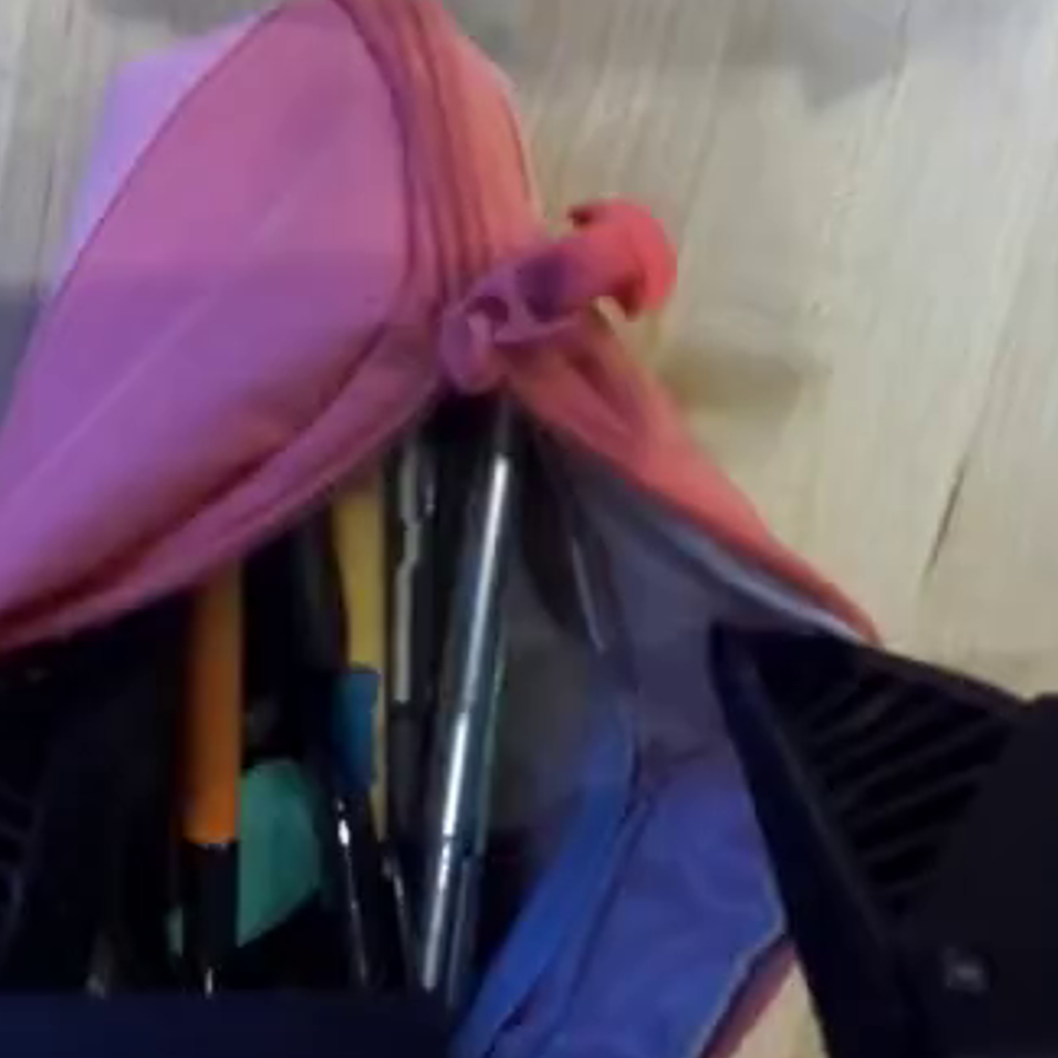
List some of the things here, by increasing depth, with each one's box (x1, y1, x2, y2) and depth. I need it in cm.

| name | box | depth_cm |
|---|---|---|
| orange pen | [182, 566, 244, 993] | 18.3 |
| yellow pencil | [332, 469, 387, 817] | 18.9 |
| silver pen | [417, 397, 521, 1006] | 19.6 |
| black pen | [384, 430, 439, 938] | 19.7 |

